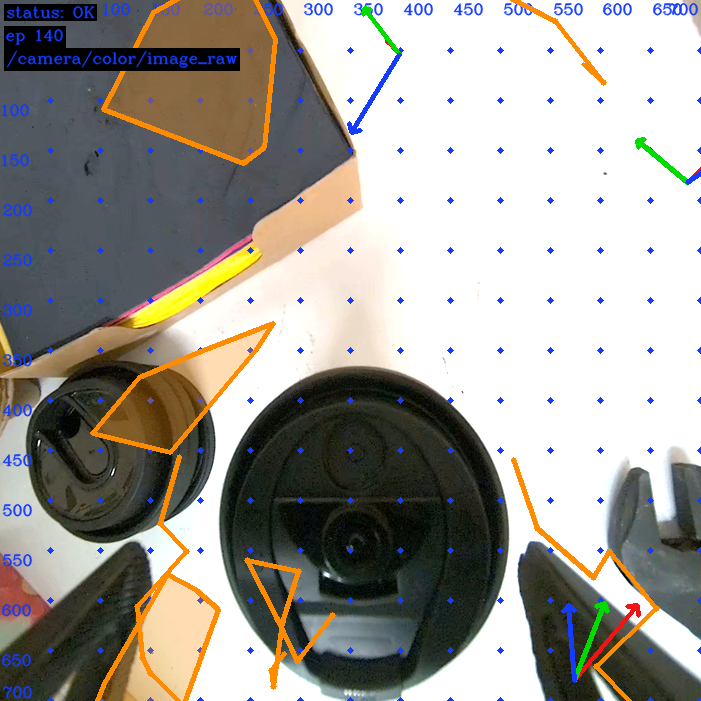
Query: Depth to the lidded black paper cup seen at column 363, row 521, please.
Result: 4.2 in
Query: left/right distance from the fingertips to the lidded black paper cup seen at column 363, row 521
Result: Right 0.3 in
